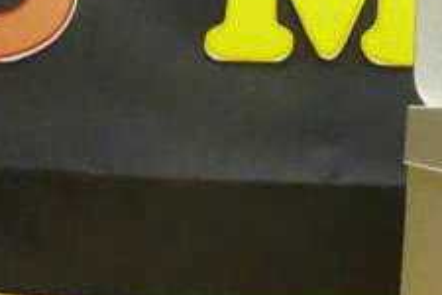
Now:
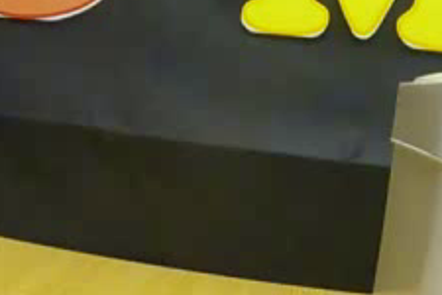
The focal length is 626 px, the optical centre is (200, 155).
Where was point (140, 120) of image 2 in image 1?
[109, 159]
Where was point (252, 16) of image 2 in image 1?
[215, 44]
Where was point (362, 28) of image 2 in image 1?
[327, 49]
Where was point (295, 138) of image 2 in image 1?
[270, 165]
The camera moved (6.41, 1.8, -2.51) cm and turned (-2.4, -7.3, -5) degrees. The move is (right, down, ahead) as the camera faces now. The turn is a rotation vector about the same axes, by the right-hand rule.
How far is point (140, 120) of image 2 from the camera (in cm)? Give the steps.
Match in image 1: (109, 159)
Lens distortion: small
Without the rotation = (109, 159) rotated by (2.4, 7.3, 5) degrees = (190, 128)
Parallax in x = 190 − 140 = 50 px
Pixels from centre = 190 − 200 = -10 px
Depth = (focal length × move right − pixels from centre × move ahead) ÷ parallax = (626 × 6.41 − (-10) × (-2.51)) ÷ 50 = (4012.66 − 25.1) ÷ 50 = 3987.56 ÷ 50 = 79.8 cm
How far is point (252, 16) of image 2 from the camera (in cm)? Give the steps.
Match in image 1: (215, 44)
Lens distortion: too large to triangulate
Depth ≈ 77.1 cm
